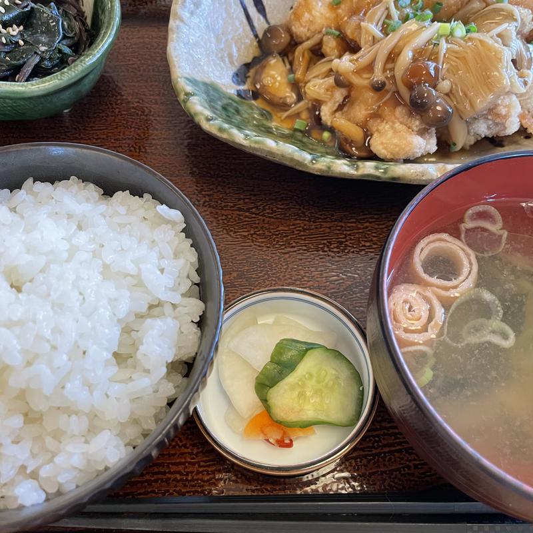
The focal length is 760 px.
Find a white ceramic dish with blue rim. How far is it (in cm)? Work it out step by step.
Position in the image: (324, 435)
Opposite edges: (261, 472), (321, 295)
Apparent size = sqrt((321 - 261)**2 + (472 - 295)**2) = 187 px
Actual size ~ 8.8 cm
Depth = focal length * actual size / apparent size = 760 * 8.8 / 187 = 35.8 cm
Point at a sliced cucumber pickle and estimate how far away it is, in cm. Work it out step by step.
Position in the image: (309, 386)
Opposite edges: (260, 372), (361, 400)
Apparent size = sqrt((361 - 260)**2 + (400 - 372)**2) = 105 px
Actual size ~ 4.8 cm
Depth = focal length * actual size / apparent size = 760 * 4.8 / 105 = 34.7 cm
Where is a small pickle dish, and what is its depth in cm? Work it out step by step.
Position in the image: (288, 383)
Opposite edges: (265, 474), (309, 291)
Apparent size = sqrt((309 - 265)**2 + (474 - 291)**2) = 188 px
Actual size ~ 8.7 cm
Depth = focal length * actual size / apparent size = 760 * 8.7 / 188 = 35.2 cm
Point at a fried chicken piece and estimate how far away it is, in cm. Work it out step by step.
Position in the image: (401, 135)
Opposite edges: (368, 130), (436, 140)
Apparent size = sqrt((436 - 368)**2 + (140 - 130)**2) = 69 px
Actual size ~ 3.9 cm
Depth = focal length * actual size / apparent size = 760 * 3.9 / 69 = 43.0 cm
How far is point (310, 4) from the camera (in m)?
0.478
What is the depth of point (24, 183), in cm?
36.9
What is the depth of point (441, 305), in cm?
35.9
